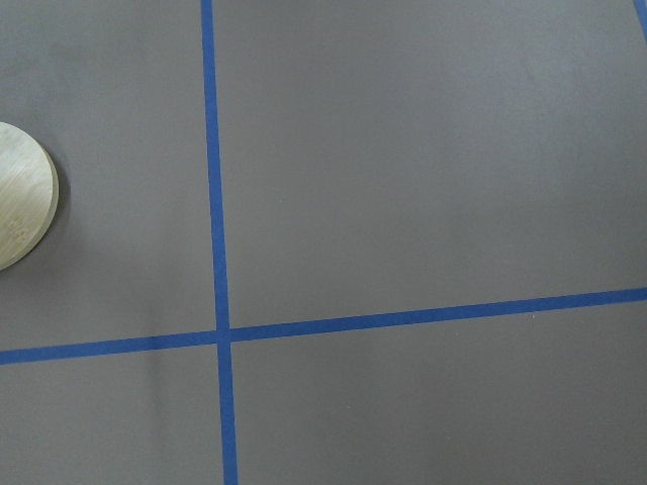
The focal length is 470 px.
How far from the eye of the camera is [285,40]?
1.351 ft

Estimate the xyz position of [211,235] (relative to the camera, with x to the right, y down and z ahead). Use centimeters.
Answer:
(-8.9, -0.7, 37.5)

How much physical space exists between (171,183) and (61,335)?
0.143 m

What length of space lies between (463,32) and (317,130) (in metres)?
0.161

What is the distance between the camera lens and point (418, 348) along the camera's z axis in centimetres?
36.2

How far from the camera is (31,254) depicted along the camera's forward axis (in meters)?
0.367

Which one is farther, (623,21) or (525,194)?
(623,21)

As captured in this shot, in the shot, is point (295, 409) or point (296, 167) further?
point (296, 167)

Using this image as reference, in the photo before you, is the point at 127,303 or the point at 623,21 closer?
the point at 127,303

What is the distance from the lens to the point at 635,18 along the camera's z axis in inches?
16.79

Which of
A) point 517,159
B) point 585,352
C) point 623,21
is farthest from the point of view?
point 623,21

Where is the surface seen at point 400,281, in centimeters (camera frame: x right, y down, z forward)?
(6.1, 2.9, 37.2)

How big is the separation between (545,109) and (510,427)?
0.869 ft

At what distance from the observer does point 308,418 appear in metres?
0.349

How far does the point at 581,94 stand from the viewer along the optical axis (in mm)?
409

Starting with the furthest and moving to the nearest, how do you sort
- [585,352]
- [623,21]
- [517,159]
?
[623,21] → [517,159] → [585,352]

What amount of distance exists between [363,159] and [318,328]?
14.4 centimetres

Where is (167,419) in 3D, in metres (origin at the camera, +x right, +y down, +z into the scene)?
(-0.115, 0.129, 0.346)

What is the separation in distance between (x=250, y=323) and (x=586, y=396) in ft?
0.863

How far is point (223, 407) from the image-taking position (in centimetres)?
34.9

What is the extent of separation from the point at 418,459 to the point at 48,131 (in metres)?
0.392

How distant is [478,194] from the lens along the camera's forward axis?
0.388 meters

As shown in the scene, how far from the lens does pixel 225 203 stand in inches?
14.97
